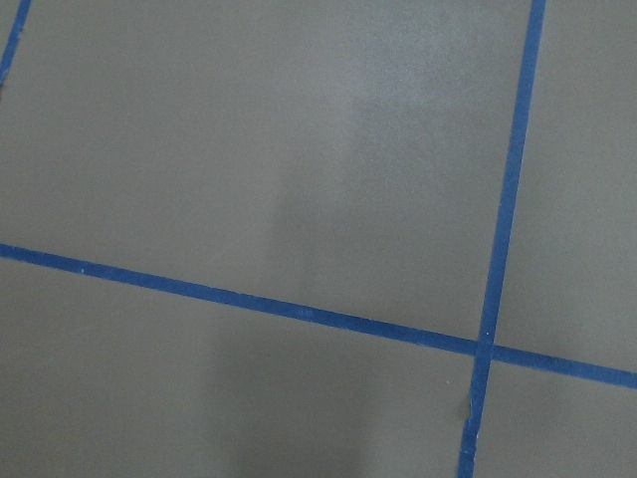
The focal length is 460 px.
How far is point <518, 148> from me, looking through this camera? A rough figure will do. Approximately 32 cm.
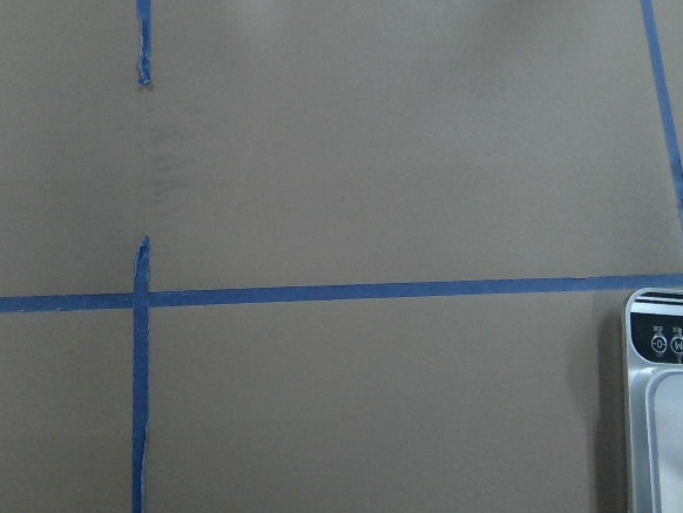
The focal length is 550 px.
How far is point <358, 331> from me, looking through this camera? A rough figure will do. Approximately 37 cm.
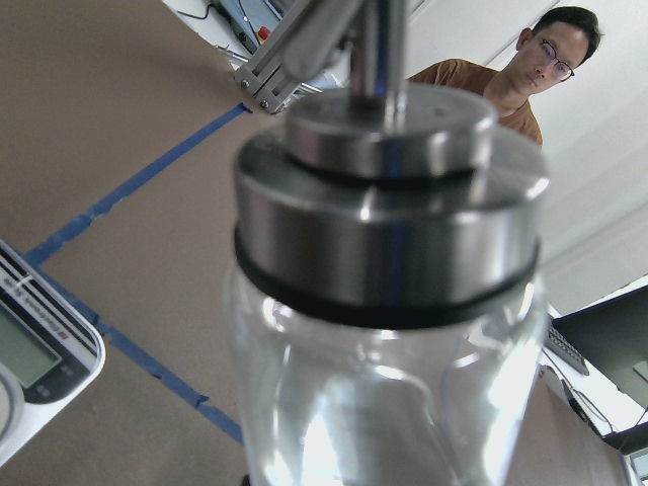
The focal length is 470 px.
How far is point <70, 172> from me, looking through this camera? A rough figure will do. Approximately 32 cm.
